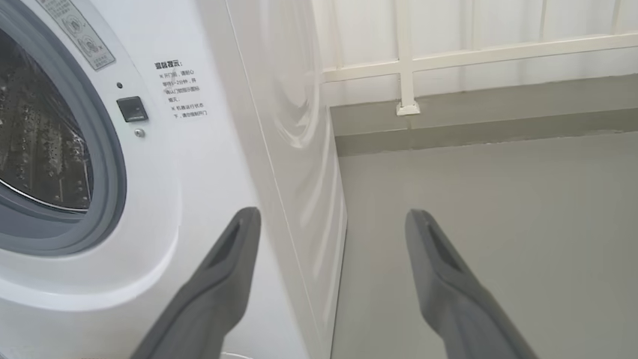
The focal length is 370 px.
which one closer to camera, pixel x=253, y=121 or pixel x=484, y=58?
Pixel x=253, y=121.

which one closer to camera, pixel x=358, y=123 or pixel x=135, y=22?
Pixel x=135, y=22.

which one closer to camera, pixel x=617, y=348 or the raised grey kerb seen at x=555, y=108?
Pixel x=617, y=348.

